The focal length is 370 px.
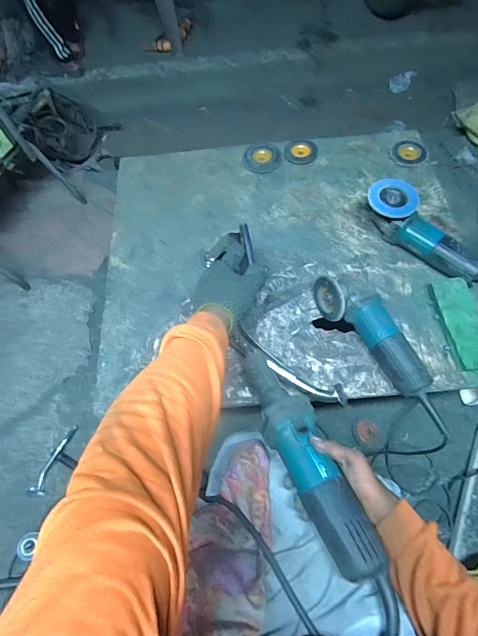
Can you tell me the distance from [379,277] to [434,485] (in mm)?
566

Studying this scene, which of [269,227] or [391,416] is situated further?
[391,416]

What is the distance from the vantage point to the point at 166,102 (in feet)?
5.985

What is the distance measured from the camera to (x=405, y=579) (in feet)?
1.356

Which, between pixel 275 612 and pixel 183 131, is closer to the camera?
pixel 275 612

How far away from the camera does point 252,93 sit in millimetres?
1806

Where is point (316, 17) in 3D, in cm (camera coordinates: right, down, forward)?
(42.5, -165.1, 202.3)

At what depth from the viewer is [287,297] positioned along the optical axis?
760mm

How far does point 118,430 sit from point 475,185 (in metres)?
1.414

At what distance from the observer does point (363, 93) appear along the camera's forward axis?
1777mm

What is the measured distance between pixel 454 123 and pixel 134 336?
137.8 cm

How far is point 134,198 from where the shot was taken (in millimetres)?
894

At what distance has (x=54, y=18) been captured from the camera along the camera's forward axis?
163.8cm

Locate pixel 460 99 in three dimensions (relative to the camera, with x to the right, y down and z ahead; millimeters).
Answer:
(1000, -987, 1661)

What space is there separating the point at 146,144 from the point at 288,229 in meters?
1.266

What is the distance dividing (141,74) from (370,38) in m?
1.163

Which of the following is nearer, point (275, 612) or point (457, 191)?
point (275, 612)

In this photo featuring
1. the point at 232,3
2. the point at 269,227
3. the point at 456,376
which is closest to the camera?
the point at 456,376

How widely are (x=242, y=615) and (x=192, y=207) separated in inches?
29.86

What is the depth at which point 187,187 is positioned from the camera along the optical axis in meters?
0.895

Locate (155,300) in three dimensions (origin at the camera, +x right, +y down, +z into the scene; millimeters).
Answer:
(-174, -36, 765)

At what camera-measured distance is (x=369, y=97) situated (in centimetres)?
176.9

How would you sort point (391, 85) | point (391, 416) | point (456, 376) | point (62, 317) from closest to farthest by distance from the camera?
point (456, 376)
point (391, 416)
point (62, 317)
point (391, 85)
